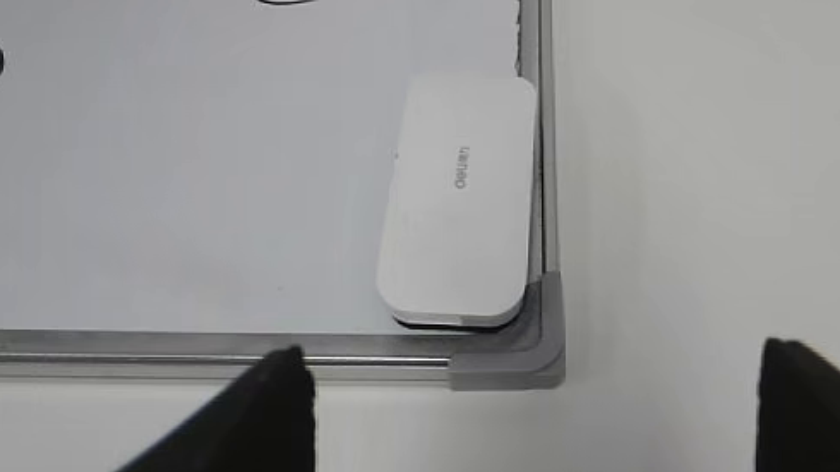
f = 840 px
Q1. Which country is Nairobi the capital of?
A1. Kenya

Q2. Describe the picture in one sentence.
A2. A white eraser with rounded corners rests on the corner of a metal-framed whiteboard, with two dark gripper fingers at the bottom of the view.

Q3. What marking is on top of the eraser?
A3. Small grey brand lettering

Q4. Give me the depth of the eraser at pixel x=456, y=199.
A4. Approx. 372 millimeters

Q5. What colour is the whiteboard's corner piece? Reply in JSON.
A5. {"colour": "grey"}

